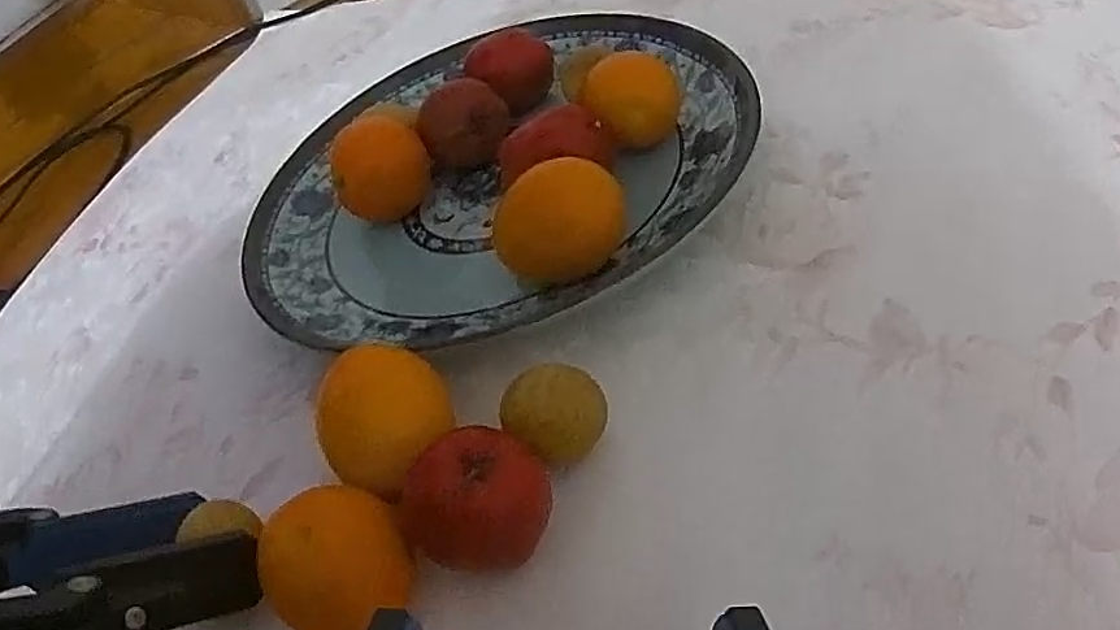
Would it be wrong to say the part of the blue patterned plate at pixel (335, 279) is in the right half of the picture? Yes.
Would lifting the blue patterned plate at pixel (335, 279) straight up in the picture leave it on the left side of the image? Yes.
